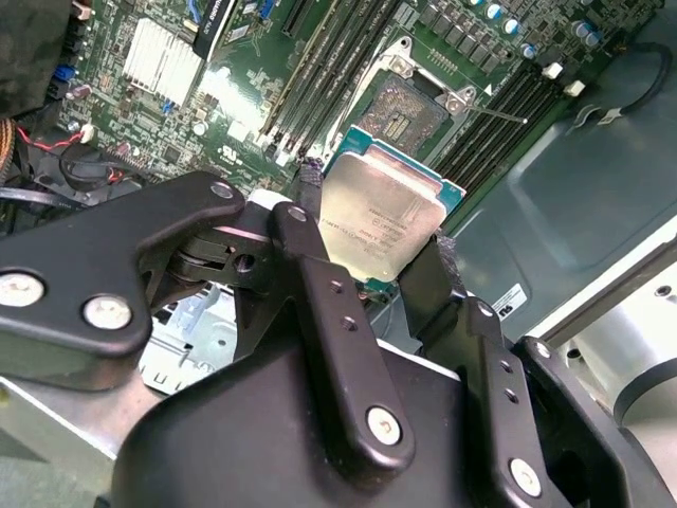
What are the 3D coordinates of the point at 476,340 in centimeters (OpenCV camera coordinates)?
(3.4, 2.1, 10.1)

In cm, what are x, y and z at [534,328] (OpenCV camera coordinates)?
(9.8, 3.8, 20.7)

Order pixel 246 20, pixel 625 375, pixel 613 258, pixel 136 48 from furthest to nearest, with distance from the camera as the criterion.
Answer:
pixel 625 375
pixel 136 48
pixel 246 20
pixel 613 258

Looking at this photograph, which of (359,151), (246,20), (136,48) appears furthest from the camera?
(136,48)

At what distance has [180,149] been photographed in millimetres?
322

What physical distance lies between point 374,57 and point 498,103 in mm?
91

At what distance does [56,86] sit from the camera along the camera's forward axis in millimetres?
294

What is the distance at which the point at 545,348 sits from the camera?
4.50 inches

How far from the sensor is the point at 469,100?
28.9 centimetres

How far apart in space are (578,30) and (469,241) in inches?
5.99

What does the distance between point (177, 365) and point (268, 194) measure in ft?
0.861

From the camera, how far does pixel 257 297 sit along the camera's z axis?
10.9 cm

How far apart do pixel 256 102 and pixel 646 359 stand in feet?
1.169

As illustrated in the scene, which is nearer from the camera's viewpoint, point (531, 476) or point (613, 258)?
point (531, 476)

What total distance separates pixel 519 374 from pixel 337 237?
0.248 feet

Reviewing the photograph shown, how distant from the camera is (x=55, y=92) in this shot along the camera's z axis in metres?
0.294

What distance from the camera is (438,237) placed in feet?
0.487

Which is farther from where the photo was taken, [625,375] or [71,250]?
[625,375]

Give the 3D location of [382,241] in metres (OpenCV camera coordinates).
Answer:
(0.016, -0.004, 0.148)

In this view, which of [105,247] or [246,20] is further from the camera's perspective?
[246,20]

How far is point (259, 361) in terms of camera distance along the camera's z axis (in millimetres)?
70

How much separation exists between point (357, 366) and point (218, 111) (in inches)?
11.01

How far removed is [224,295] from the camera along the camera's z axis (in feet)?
0.992
